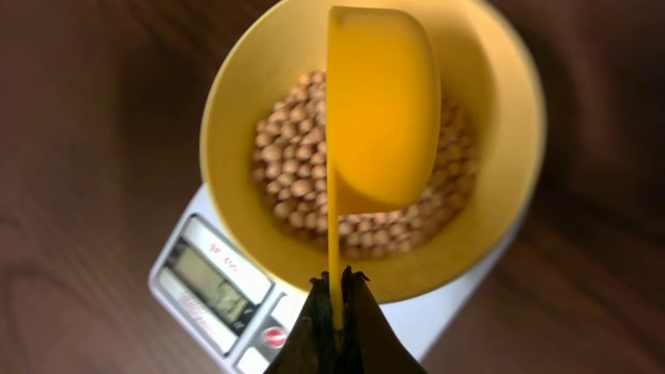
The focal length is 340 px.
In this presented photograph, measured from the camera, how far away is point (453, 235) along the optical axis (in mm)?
134

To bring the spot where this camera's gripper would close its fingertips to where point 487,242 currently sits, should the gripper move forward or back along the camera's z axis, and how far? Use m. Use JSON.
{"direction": "forward", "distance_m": 0.019}

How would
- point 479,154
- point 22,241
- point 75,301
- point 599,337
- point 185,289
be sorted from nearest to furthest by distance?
point 479,154
point 599,337
point 185,289
point 75,301
point 22,241

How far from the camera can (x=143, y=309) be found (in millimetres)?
228

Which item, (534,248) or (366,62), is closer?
(366,62)

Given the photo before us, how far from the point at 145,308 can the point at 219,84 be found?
0.573 ft

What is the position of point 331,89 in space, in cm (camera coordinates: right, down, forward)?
(0.1, -2.6, 9.0)

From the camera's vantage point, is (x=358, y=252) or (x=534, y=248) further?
(x=534, y=248)

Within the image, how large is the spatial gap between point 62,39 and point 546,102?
1.208ft

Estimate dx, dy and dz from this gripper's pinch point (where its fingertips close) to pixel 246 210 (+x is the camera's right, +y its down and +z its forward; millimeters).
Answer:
(-33, -25, 43)

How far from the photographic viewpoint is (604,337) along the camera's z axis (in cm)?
15.9

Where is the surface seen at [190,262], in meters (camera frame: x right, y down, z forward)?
(-0.083, 0.046, 0.202)

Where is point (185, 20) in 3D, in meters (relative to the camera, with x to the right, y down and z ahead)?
(-0.109, -0.125, 0.253)

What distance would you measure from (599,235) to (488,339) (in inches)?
2.96

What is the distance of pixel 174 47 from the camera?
25.2cm

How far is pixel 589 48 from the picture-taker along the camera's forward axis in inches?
6.99

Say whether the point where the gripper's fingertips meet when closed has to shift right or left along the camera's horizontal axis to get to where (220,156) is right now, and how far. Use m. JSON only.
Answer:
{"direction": "left", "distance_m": 0.044}

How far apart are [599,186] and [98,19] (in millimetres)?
372

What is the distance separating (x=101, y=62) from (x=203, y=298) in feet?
0.69

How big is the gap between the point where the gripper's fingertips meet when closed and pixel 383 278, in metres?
0.04

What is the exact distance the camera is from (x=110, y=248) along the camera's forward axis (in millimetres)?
242

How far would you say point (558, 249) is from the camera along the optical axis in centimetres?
16.9

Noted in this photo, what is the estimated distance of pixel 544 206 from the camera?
173mm

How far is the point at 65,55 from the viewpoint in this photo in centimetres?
28.1

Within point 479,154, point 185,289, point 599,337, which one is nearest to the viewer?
point 479,154

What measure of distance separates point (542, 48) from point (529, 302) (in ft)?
0.45
